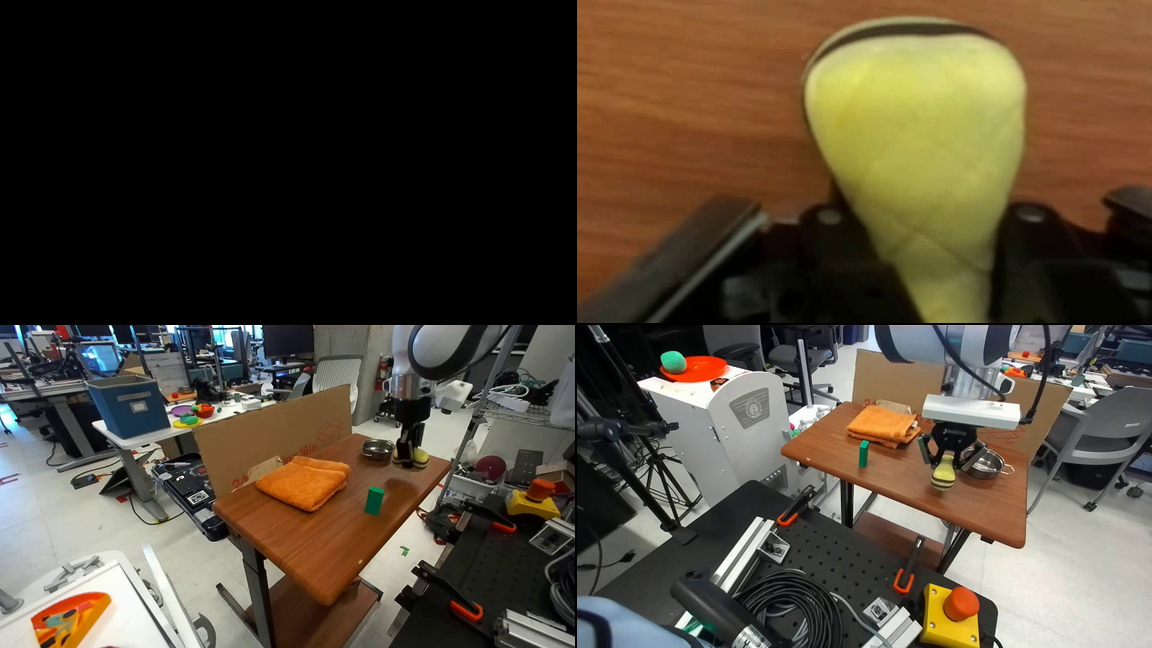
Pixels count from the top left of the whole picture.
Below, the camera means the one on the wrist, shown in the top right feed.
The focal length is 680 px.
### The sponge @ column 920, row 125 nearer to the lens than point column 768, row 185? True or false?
true

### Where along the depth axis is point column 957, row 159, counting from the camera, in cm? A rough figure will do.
Roughly 14 centimetres.

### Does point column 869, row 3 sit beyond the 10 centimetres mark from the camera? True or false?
true

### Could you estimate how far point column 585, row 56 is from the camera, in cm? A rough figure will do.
About 20 centimetres from the camera.

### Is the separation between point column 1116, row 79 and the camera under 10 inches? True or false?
true

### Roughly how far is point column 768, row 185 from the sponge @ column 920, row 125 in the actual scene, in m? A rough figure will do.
Roughly 0.08 metres.

